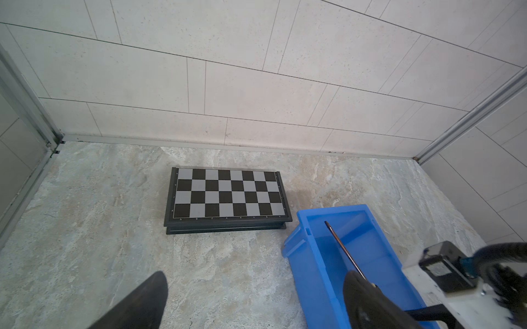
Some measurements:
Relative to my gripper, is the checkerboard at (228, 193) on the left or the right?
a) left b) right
a
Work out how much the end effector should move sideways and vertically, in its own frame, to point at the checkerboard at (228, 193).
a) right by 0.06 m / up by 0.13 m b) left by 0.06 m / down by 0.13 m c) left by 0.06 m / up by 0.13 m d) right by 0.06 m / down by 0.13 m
b
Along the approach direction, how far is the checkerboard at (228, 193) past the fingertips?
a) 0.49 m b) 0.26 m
b
